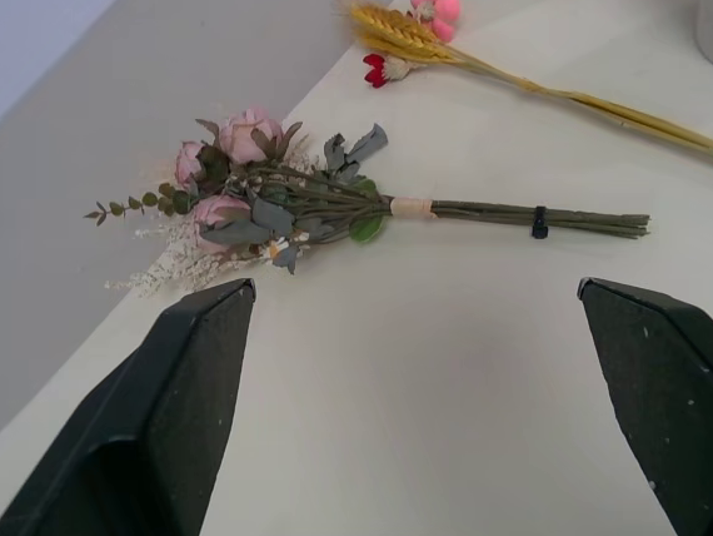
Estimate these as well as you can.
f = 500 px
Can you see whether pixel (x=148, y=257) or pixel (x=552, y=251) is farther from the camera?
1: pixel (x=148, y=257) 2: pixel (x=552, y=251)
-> 1
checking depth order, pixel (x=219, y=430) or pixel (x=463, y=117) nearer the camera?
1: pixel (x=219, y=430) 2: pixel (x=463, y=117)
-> 1
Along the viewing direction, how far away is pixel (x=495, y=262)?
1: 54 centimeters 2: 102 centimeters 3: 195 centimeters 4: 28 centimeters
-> 4
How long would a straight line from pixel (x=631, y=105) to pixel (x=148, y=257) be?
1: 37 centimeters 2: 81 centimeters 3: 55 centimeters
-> 1
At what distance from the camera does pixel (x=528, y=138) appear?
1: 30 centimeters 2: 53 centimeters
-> 1
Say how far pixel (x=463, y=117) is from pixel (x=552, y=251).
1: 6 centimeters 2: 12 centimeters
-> 2
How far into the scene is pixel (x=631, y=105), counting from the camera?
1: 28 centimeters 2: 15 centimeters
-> 1
